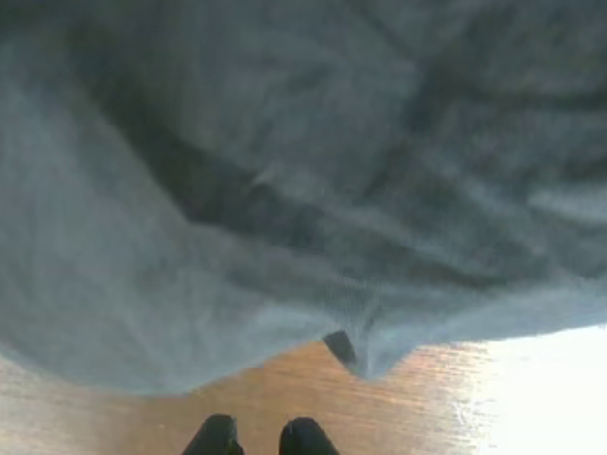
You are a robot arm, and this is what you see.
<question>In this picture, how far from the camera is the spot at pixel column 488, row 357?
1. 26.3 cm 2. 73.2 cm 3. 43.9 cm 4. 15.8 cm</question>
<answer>1.</answer>
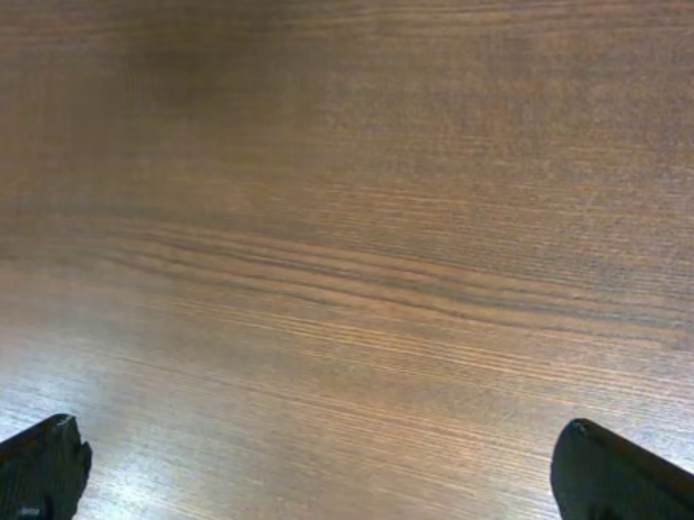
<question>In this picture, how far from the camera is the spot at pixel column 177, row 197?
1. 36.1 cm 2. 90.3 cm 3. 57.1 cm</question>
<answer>1.</answer>
